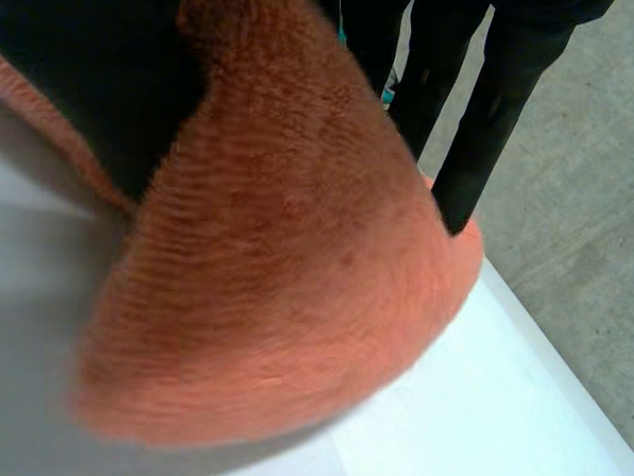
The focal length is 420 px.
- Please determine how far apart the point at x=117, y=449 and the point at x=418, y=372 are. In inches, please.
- Approx. 6.0 in
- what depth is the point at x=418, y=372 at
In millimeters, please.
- Approx. 214 mm
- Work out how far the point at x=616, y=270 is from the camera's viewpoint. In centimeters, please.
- Approx. 54.7 cm
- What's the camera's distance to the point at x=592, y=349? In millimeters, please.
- Approx. 549 mm
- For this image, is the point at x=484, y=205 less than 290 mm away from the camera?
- No
